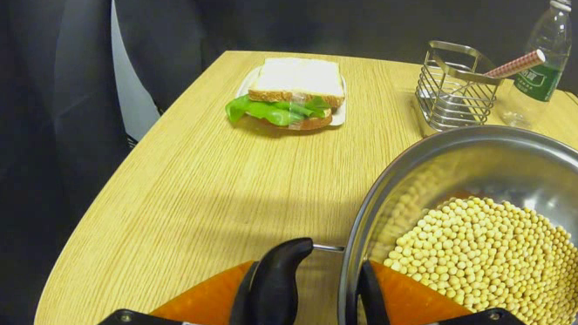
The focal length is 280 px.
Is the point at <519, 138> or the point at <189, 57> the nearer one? point at <519, 138>
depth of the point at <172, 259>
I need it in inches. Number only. 8.1
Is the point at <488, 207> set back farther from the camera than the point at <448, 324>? Yes
